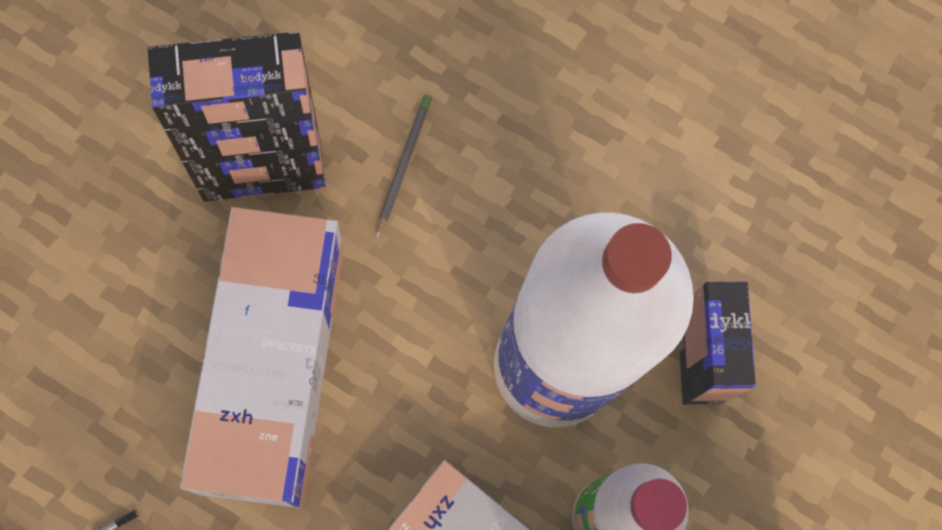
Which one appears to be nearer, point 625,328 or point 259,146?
point 625,328

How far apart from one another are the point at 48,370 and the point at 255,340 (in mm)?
170

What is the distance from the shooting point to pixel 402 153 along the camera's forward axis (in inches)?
34.17

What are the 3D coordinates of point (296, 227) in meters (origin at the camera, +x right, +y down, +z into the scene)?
(-0.115, -0.025, 0.775)

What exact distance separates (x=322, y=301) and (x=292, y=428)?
85 mm

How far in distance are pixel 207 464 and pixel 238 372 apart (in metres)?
0.060

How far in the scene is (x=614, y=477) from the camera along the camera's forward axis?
0.706 m

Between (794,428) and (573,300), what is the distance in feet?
1.085

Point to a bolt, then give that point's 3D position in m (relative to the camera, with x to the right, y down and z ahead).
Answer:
(119,521), at (-0.237, 0.173, 0.789)

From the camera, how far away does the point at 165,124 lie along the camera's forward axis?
706 mm

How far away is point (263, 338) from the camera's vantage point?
0.755m

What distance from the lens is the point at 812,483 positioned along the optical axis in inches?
32.62

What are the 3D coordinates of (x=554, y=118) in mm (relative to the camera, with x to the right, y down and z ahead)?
(63, -111, 887)

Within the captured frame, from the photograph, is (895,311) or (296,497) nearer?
(296,497)

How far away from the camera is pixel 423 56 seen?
89.3cm

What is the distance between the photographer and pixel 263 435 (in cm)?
74.0

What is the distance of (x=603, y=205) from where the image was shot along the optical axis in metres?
0.871

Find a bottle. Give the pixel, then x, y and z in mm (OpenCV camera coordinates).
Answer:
[592, 318], at (60, 26, 576)

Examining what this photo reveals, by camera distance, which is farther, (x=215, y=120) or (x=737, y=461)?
(x=737, y=461)
